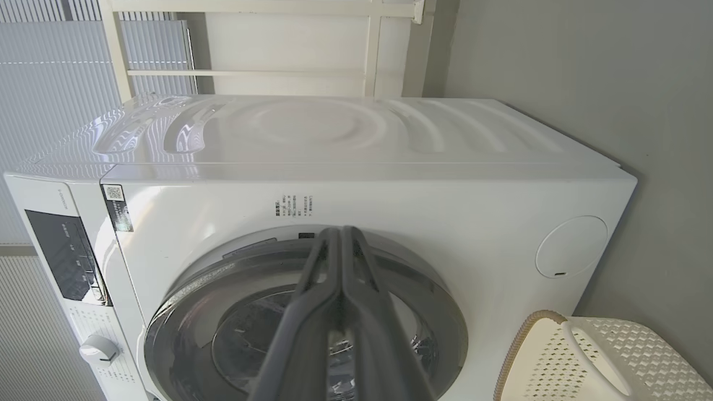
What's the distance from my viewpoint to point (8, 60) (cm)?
94.7 centimeters

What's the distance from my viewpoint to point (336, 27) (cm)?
101.4 centimeters

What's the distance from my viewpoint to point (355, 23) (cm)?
101.7 centimeters

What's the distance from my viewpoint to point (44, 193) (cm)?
34.5 centimeters

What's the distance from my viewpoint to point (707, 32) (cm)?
35.5 centimeters

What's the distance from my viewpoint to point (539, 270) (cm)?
46.9 centimeters

